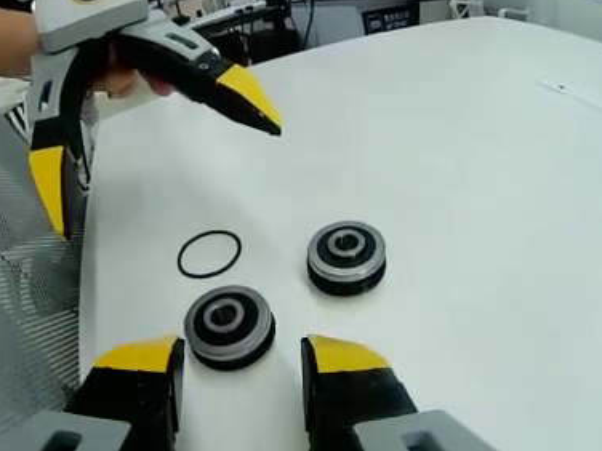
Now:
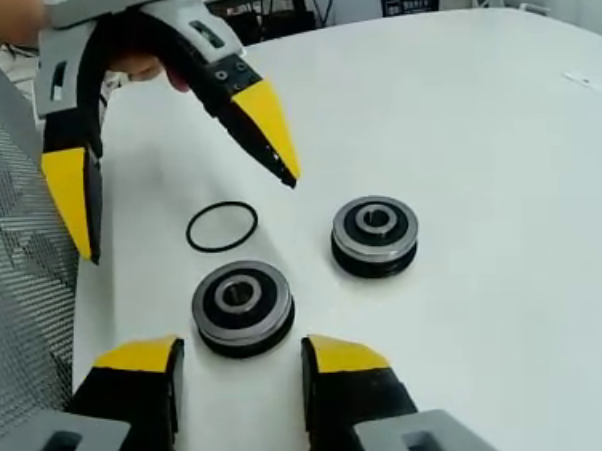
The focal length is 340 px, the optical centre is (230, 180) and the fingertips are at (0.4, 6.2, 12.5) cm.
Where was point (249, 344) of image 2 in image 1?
[236, 358]
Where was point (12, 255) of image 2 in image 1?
[16, 283]
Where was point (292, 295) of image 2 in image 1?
[272, 313]
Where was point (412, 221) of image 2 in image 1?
[380, 243]
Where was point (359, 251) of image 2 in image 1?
[331, 273]
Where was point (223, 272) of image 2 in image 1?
[210, 297]
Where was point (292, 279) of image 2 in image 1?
[272, 298]
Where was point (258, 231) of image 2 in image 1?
[241, 256]
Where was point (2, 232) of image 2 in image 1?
[5, 260]
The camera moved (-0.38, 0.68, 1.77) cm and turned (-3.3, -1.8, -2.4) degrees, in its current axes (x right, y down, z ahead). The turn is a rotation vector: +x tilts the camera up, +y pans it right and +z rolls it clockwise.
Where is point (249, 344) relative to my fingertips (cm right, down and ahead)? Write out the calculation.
Same point in image 1: (236, 358)
Lens distortion: too large to triangulate
Estimated depth ≈ 12.1 cm
Right of the camera ≈ 0.7 cm
Down from the camera ≈ 6.4 cm
From the fingertips = (right, down, depth) − fingertips = (0.7, 6.4, 12.1) − (0.4, 6.2, 12.5) = (0.3, 0.2, -0.4) cm
Between the fingers? yes
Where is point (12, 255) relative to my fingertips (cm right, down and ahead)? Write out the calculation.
Same point in image 1: (16, 283)
Lens distortion: too large to triangulate
Estimated depth ≈ 17.7 cm
Right of the camera ≈ -13.7 cm
Down from the camera ≈ 4.7 cm
From the fingertips = (right, down, depth) − fingertips = (-13.7, 4.7, 17.7) − (0.4, 6.2, 12.5) = (-14.1, -1.5, 5.2) cm
Between the fingers? no
